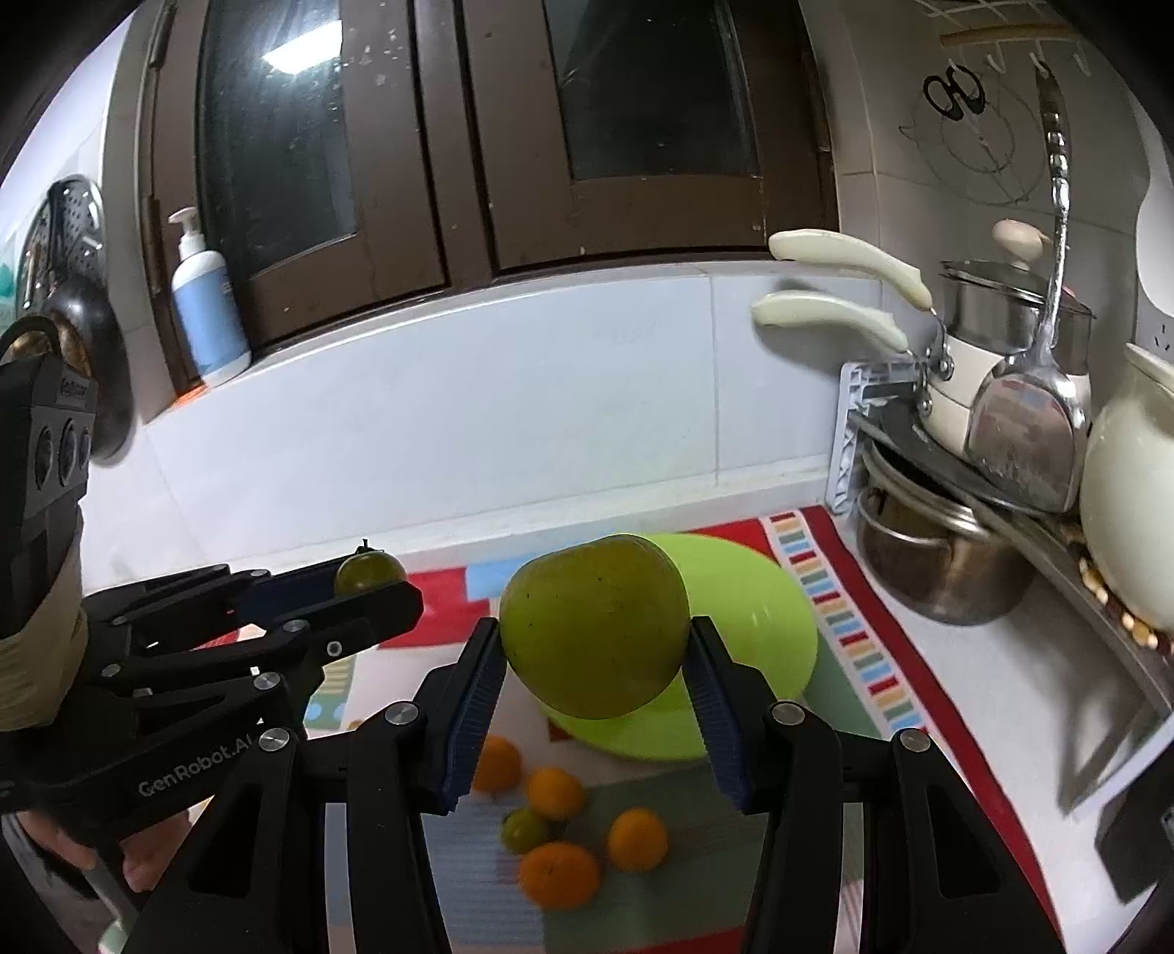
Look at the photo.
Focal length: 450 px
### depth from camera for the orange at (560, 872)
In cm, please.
About 16.9 centimetres.

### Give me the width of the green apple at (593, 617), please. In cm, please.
That'd be about 4.5 centimetres.

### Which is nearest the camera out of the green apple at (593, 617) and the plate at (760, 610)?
The green apple is closer.

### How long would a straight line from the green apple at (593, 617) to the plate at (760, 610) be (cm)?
Around 27.7 centimetres.

